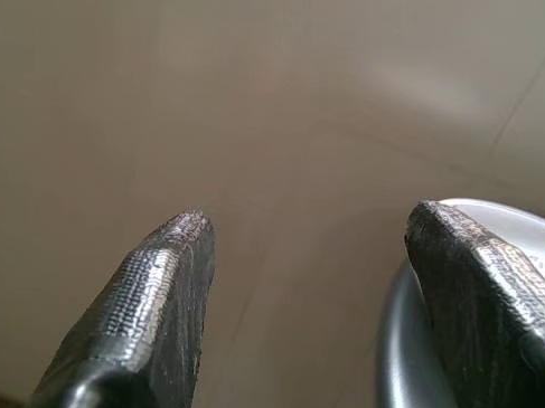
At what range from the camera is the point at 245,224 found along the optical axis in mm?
567

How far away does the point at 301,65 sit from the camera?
1.509 feet

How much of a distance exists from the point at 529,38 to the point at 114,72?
42.1 cm

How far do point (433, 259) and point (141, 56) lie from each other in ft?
1.487

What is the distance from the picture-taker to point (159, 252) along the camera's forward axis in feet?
0.253

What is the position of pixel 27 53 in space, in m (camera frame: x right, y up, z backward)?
(-0.267, 0.164, -0.488)

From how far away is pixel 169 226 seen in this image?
9.1 centimetres

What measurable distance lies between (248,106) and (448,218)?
1.376 ft

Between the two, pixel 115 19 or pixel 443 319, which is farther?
pixel 115 19

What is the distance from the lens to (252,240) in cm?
57.8

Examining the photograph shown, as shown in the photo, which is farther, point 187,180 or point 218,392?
point 218,392

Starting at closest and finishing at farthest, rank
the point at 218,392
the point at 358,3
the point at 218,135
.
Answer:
the point at 358,3 < the point at 218,135 < the point at 218,392

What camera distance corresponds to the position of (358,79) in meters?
0.461

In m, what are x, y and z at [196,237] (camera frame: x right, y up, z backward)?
(-0.015, -0.006, -0.087)

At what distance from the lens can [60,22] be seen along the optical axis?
468mm

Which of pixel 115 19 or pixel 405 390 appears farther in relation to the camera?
pixel 115 19

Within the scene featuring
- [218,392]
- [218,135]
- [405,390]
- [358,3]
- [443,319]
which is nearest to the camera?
[443,319]

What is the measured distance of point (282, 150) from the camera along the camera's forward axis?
1.676 feet

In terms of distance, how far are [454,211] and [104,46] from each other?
0.469 meters

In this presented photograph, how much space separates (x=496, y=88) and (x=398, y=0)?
0.134 metres

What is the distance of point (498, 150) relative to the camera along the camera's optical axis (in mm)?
483

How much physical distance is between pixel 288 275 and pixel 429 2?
0.359 metres

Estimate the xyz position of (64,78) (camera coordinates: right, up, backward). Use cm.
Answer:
(-23.1, 13.9, -49.9)
